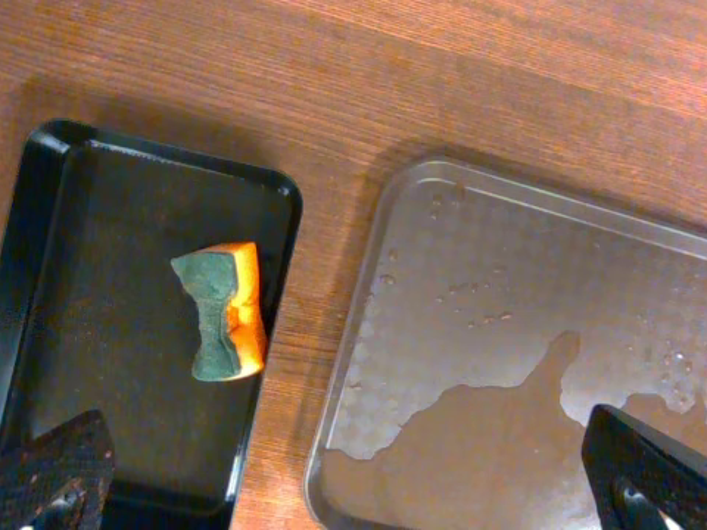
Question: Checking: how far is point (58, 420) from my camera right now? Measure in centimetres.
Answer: 35.4

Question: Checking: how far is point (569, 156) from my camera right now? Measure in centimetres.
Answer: 38.6

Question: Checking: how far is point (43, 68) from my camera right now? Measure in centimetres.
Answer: 35.0

